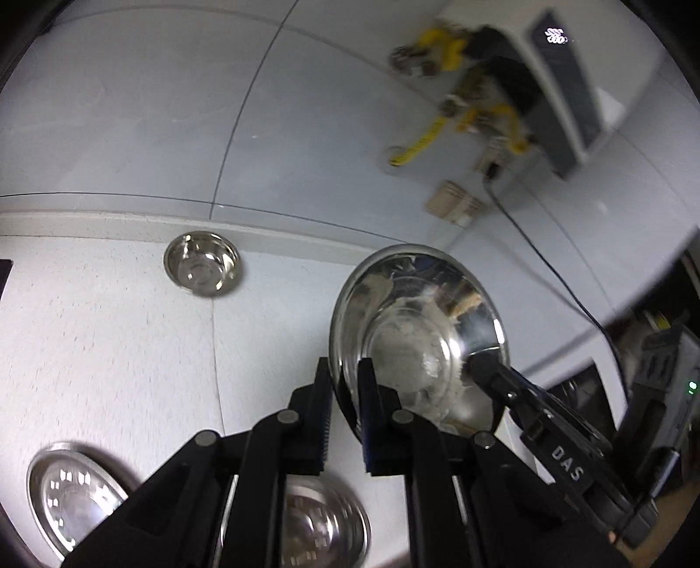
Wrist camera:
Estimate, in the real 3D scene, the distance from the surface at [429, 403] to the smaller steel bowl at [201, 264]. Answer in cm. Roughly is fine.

37cm

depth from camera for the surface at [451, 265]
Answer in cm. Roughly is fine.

17cm

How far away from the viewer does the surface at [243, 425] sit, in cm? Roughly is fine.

29cm

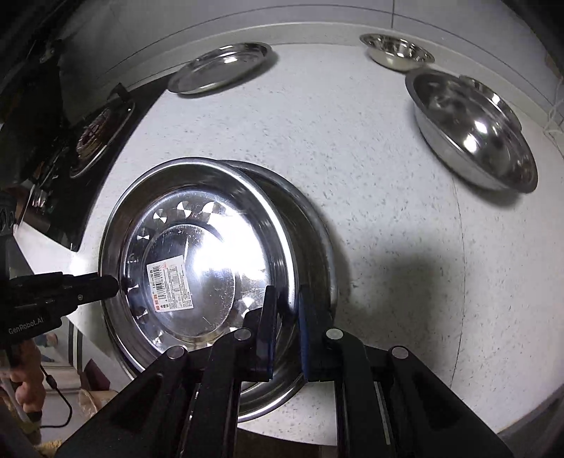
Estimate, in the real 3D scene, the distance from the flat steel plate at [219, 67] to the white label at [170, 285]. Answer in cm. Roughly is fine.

39cm

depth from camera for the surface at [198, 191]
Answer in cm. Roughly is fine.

16cm

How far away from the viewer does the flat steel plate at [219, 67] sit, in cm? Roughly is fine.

30cm

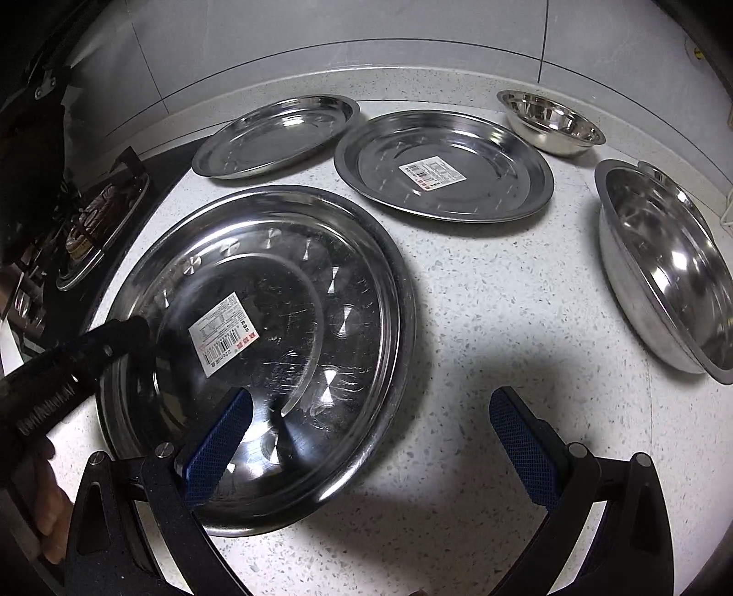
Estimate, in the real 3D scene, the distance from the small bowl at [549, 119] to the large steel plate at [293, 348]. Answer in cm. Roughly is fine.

35cm

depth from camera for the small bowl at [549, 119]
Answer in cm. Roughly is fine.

22cm

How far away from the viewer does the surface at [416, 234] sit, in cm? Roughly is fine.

17cm

